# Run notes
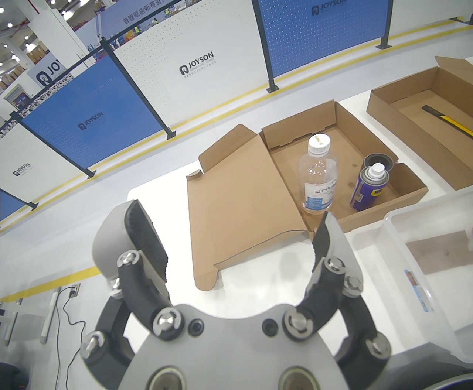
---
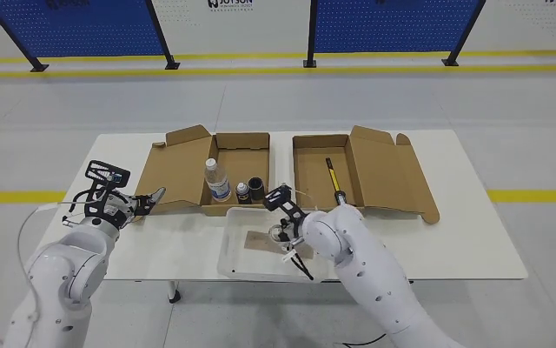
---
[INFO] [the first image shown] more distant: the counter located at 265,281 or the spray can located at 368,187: the counter
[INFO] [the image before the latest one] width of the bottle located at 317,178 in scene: 6.1 centimetres
